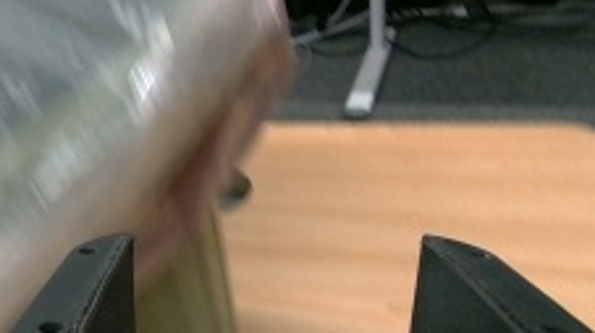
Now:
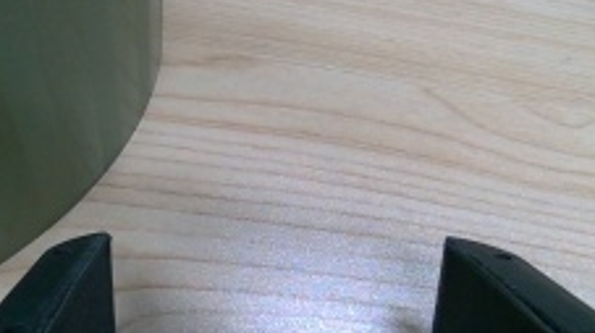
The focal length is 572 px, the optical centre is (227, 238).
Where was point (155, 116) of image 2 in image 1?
out of view
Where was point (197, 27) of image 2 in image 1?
out of view
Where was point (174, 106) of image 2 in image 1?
out of view
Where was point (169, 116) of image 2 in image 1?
out of view
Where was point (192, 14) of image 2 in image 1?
out of view
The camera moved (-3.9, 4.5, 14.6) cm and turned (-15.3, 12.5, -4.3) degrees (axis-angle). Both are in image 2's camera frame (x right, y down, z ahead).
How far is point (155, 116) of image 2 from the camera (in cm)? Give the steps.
Match in image 1: out of view, so can't triangulate
Estimated depth ≈ 13.7 cm
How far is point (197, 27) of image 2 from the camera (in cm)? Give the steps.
Match in image 1: out of view, so can't triangulate
Estimated depth ≈ 15.3 cm
